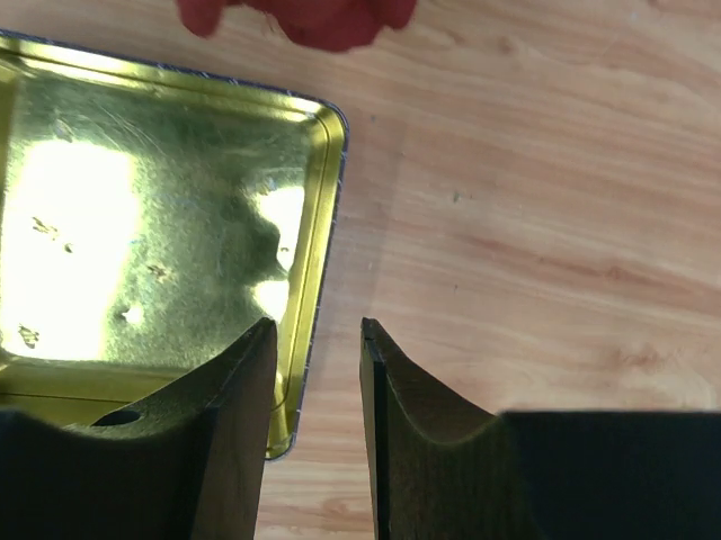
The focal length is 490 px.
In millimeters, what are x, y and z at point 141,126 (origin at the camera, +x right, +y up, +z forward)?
(-109, 72, 235)

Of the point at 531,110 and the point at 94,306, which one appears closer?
the point at 94,306

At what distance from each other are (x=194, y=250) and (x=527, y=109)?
20.6 centimetres

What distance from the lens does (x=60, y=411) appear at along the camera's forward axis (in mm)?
241

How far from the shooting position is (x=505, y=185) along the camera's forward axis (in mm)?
291

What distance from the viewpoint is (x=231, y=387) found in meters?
0.09

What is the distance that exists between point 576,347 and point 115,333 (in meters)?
0.28

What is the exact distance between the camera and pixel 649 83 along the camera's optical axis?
11.86 inches

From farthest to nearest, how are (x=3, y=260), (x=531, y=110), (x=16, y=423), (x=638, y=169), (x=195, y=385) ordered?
(x=638, y=169)
(x=531, y=110)
(x=3, y=260)
(x=195, y=385)
(x=16, y=423)

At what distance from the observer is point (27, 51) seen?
0.20 meters

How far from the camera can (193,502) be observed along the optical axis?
0.06m

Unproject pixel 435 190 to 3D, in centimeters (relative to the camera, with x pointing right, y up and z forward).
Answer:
(4.3, 4.6, 28.1)

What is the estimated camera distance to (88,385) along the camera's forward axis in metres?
0.25

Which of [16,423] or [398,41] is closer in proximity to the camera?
[16,423]

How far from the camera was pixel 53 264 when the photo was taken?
0.24m

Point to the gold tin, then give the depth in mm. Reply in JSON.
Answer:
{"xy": [323, 225], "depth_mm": 258}

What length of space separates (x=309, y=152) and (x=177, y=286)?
10.1 cm

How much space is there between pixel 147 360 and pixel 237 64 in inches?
6.47
